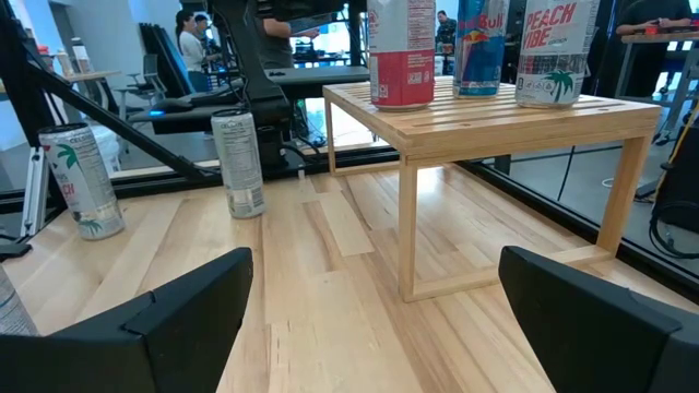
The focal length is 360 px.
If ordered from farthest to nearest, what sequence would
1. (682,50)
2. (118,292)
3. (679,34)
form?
(682,50), (679,34), (118,292)

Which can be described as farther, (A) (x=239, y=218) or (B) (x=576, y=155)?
(B) (x=576, y=155)

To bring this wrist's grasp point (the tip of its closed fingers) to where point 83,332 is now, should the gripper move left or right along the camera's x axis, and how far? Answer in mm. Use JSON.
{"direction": "left", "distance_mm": 54}

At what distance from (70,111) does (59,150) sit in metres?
0.22

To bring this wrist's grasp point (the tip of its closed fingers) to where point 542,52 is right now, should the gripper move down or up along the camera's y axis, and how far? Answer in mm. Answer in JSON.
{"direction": "up", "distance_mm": 151}

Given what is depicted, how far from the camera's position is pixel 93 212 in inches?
18.96

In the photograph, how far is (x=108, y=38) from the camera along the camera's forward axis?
4.45 m

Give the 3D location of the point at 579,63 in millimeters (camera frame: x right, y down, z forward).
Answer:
(208, -120, 313)

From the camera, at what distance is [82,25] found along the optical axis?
429.3cm

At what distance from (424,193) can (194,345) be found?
53.9cm

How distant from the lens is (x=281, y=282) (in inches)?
15.31

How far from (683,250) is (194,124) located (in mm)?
2317

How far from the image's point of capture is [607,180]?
2680mm

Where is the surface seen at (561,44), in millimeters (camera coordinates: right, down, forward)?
(189, -136, 307)

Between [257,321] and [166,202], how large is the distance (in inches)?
14.83

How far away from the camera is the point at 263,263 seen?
42.2cm

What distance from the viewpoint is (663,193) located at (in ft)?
6.53

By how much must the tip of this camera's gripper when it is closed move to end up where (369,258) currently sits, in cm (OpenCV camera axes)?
(1.6, 5.3, 31.3)

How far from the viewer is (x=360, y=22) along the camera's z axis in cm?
139.4

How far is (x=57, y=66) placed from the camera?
249.1 cm

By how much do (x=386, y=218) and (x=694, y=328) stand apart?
0.45 meters

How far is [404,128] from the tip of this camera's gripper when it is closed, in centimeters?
20.6

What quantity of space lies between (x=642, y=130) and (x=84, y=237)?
68.4 cm

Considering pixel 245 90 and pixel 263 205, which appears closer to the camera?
pixel 263 205

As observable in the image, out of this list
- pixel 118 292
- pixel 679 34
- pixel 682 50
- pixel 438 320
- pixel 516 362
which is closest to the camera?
pixel 516 362

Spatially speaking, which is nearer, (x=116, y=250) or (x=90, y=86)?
(x=116, y=250)

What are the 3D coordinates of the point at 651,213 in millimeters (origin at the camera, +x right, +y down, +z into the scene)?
(1807, 90, 2072)
